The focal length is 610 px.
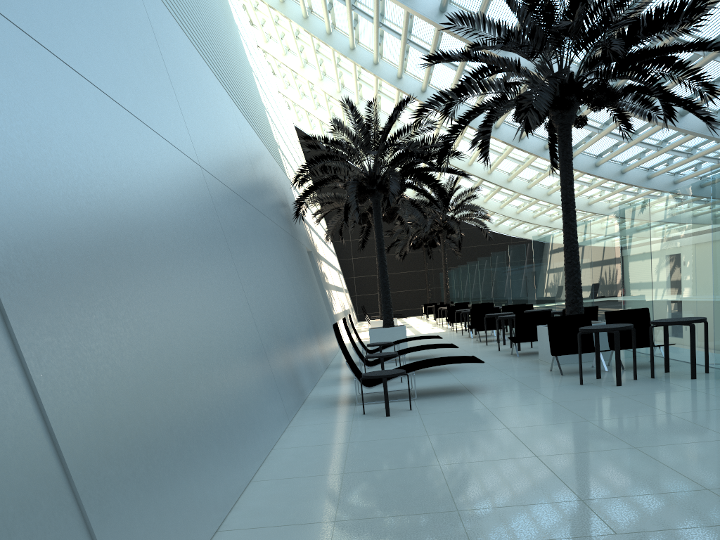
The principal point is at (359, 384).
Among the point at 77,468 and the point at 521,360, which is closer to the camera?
the point at 77,468

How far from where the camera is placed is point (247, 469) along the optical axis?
5.28 meters

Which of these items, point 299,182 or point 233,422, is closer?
point 233,422

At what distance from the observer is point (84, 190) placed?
3755 mm

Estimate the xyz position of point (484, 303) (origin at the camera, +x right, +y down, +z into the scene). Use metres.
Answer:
(4.60, -2.99, 22.72)

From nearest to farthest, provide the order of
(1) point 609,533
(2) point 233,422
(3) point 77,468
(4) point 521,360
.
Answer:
1. (3) point 77,468
2. (1) point 609,533
3. (2) point 233,422
4. (4) point 521,360

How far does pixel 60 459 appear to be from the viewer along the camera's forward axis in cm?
266

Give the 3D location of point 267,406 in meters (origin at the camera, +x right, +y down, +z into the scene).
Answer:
(-1.02, 0.25, 6.79)

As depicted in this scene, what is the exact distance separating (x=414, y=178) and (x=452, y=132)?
4.60 m

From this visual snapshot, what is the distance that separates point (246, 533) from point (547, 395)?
5.06 meters

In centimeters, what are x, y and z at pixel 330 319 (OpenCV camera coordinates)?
(-99, -218, 2072)

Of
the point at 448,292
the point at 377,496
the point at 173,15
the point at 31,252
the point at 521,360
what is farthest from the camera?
the point at 448,292

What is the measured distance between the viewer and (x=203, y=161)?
7.59 meters

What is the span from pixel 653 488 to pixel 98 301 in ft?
12.2

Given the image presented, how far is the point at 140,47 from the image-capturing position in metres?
6.27

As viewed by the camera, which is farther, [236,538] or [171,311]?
[171,311]

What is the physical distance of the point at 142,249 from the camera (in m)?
4.44

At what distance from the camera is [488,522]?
3.83 metres

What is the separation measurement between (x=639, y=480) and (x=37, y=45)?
485 centimetres

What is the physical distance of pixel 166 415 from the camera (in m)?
3.92

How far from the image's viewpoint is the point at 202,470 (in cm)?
422

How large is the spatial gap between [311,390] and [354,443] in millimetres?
4280

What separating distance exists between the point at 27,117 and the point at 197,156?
4190mm
